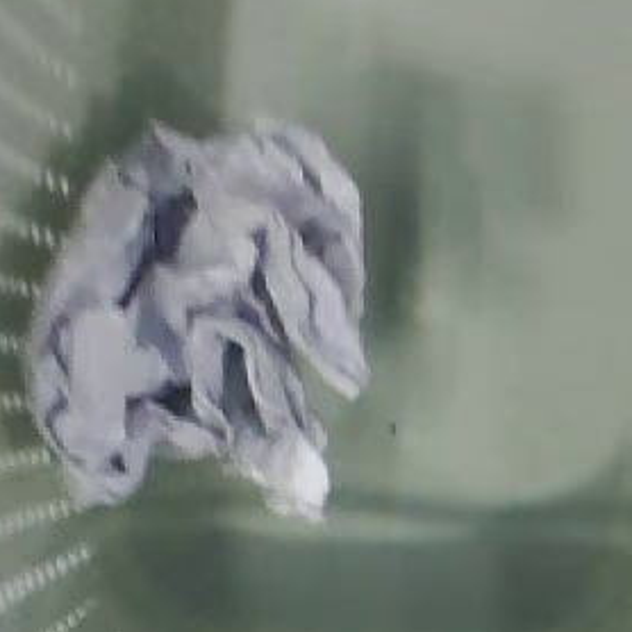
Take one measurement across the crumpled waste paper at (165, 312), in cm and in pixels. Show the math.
Actual size ~ 6.1 cm
Endpoints: (37, 306), (359, 323)
Size in the image = sqrt((359 - 37)**2 + (323 - 306)**2) = 322 px
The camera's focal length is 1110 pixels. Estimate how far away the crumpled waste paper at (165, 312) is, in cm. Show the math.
Distance = focal length * actual size / size in the image = 1110 * 6.1 / 322 = 21.0 cm
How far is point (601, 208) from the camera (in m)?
0.248
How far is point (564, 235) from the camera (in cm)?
24.8
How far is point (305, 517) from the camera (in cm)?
25.1
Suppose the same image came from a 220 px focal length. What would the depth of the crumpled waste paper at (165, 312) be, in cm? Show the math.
Distance = focal length * actual size / size in the image = 220 * 6.1 / 322 = 4.2 cm
